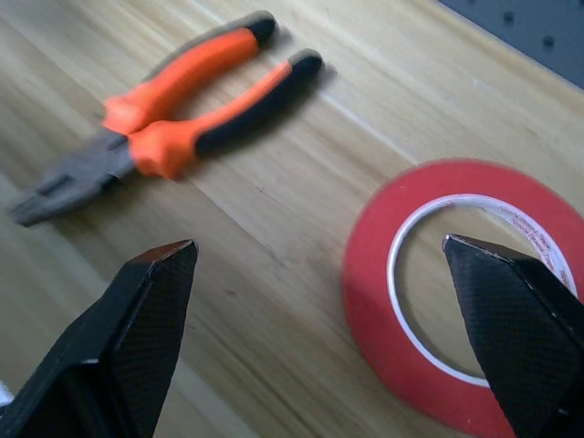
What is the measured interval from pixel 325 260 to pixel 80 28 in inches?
7.48

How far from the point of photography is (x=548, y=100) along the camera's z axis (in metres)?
0.188

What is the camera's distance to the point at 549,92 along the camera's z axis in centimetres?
19.0

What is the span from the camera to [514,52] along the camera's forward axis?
0.197 meters

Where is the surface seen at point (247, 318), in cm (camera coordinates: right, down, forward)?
(-1.6, 4.2, 15.0)

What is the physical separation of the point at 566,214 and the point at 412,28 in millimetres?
127

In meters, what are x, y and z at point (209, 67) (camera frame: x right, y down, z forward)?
(-0.039, -0.075, 0.179)

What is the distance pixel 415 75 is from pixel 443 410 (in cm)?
16.1

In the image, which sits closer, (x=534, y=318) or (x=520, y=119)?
(x=534, y=318)

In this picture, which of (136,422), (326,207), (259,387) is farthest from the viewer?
(326,207)

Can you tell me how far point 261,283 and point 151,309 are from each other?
0.088m

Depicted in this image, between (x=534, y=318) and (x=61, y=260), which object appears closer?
(x=534, y=318)

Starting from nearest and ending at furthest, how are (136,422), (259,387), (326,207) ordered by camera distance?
(136,422) < (259,387) < (326,207)

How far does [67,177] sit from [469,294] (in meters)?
0.160

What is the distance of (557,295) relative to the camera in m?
0.065

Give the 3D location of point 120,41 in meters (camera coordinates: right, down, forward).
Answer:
(-0.093, -0.099, 0.200)

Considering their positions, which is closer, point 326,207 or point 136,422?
point 136,422

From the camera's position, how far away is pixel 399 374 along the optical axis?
0.441 feet

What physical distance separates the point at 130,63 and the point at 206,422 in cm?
18.2

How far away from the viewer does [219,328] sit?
0.148 m

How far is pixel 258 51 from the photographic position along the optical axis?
0.633 feet

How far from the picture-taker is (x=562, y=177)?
0.563 feet

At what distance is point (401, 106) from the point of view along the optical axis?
18.6cm
